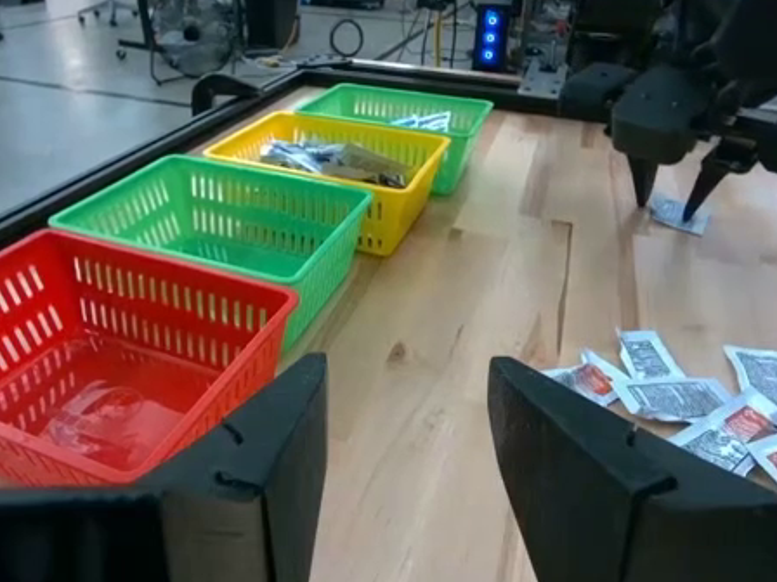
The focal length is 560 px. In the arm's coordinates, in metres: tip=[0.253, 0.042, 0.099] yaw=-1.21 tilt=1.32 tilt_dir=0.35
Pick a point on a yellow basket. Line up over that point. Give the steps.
Yellow basket: pixel (401, 144)
Going straight down, the gripper lands: below the image
Gap right in the image ≈ 0.025 m
Gap up in the image ≈ 0.383 m
Image right, in the arm's axes = (cos(yaw), sin(yaw)) = (cos(-1.21), sin(-1.21)) = (0.353, -0.936)
Image up, in the arm's axes = (-sin(yaw), cos(yaw)) = (0.936, 0.353)
Move = gap right × image right + gap up × image up = 0.025 × (0.353, -0.936) + 0.383 × (0.936, 0.353) = (0.367, 0.112) m
Goal = tip + move = (0.253, 0.042) + (0.367, 0.112) = (0.620, 0.154) m
Length of the move = √(0.367² + 0.112²) = 0.384 m
Lined up before moving (within 0.02 m)? 0.384 ≥ 0.02, so no
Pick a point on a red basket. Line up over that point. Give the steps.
Red basket: pixel (73, 359)
Going straight down, the gripper lands: below the image
Gap right in the image ≈ -0.168 m
Gap up in the image ≈ 0.151 m
Image right, in the arm's axes = (cos(yaw), sin(yaw)) = (cos(-1.21), sin(-1.21)) = (0.353, -0.936)
Image up, in the arm's axes = (-sin(yaw), cos(yaw)) = (0.936, 0.353)
Move = gap right × image right + gap up × image up = -0.168 × (0.353, -0.936) + 0.151 × (0.936, 0.353) = (0.082, 0.211) m
Goal = tip + move = (0.253, 0.042) + (0.082, 0.211) = (0.335, 0.253) m
Length of the move = √(0.082² + 0.211²) = 0.226 m
Lined up before moving (within 0.02 m)? 0.226 ≥ 0.02, so no
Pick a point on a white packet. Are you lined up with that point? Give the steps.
White packet: pixel (763, 371)
Going straight down, the gripper lands: below the image
Gap right in the image ≈ 0.220 m
Gap up in the image ≈ 0.151 m
Image right, in the arm's axes = (cos(yaw), sin(yaw)) = (cos(-1.21), sin(-1.21)) = (0.353, -0.936)
Image up, in the arm's axes = (-sin(yaw), cos(yaw)) = (0.936, 0.353)
Move = gap right × image right + gap up × image up = 0.220 × (0.353, -0.936) + 0.151 × (0.936, 0.353) = (0.219, -0.153) m
Goal = tip + move = (0.253, 0.042) + (0.219, -0.153) = (0.472, -0.111) m
Length of the move = √(0.219² + (-0.153)²) = 0.267 m
Lined up (within 0.02 m)? 0.267 ≥ 0.02, so no
